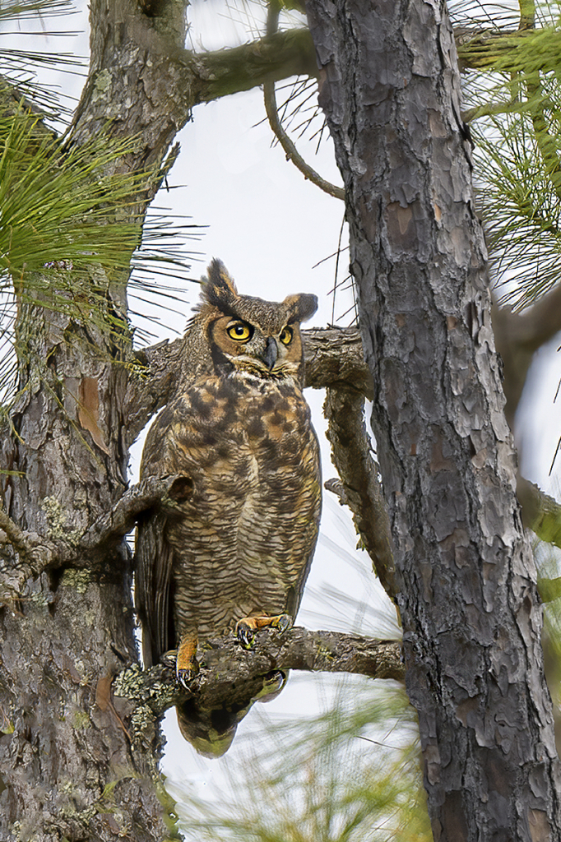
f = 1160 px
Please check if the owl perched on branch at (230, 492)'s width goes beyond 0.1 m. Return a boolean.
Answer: true
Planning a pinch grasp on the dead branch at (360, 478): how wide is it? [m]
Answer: 0.04 m
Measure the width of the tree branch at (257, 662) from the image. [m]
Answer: 0.05 m
